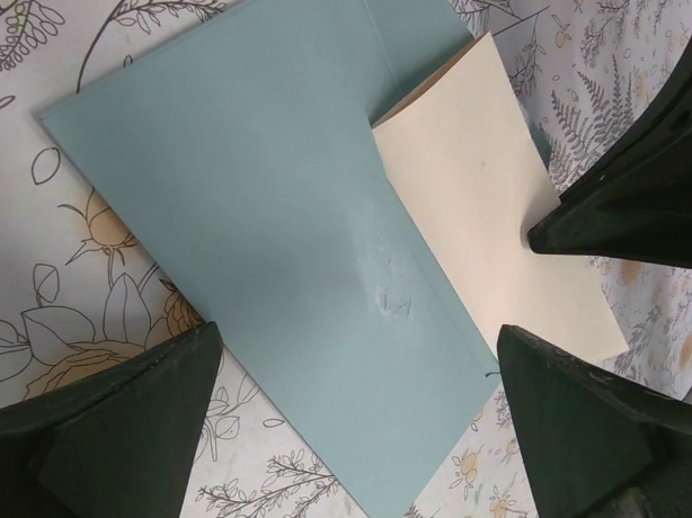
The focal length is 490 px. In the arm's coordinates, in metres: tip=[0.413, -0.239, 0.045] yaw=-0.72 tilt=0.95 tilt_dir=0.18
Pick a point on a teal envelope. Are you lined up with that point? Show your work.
Teal envelope: at (216, 140)
Where the gripper would land, going straight down: (295, 315)
Gap right in the image ≈ -0.027 m
Gap up in the image ≈ 0.058 m
Image right, in the arm's axes = (cos(yaw), sin(yaw)) = (cos(-0.72), sin(-0.72)) = (0.752, -0.659)
Image up, in the arm's axes = (-sin(yaw), cos(yaw)) = (0.659, 0.752)
Move = gap right × image right + gap up × image up = -0.027 × (0.752, -0.659) + 0.058 × (0.659, 0.752) = (0.018, 0.061) m
New position = tip + move = (0.413, -0.239) + (0.018, 0.061) = (0.431, -0.178) m
Distance to move = √(0.018² + 0.061²) = 0.064 m
Lined up (within 0.02 m)? 0.064 ≥ 0.02, so no
